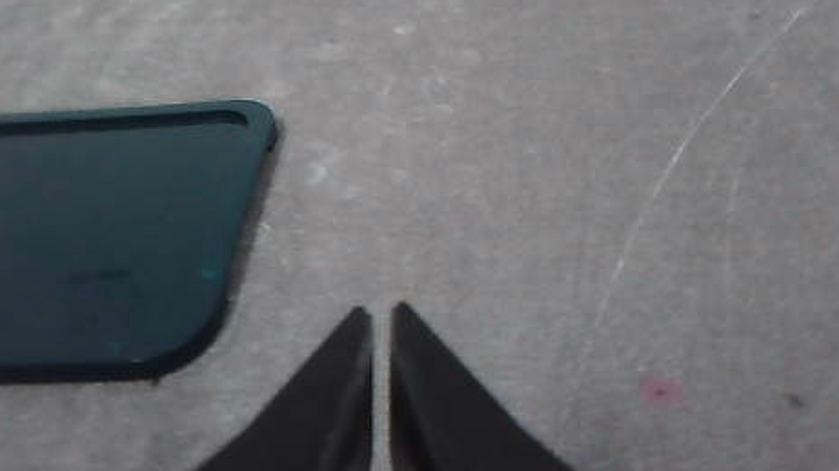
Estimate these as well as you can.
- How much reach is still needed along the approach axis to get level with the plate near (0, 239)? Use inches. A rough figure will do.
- 8 inches from the fingertips.
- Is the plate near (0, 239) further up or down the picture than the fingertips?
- The plate near (0, 239) is further up in the picture.
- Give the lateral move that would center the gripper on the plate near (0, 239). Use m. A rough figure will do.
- I'd say 0.15 meters left.
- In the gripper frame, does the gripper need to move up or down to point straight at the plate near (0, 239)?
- The gripper should go down.
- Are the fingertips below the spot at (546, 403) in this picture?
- No.
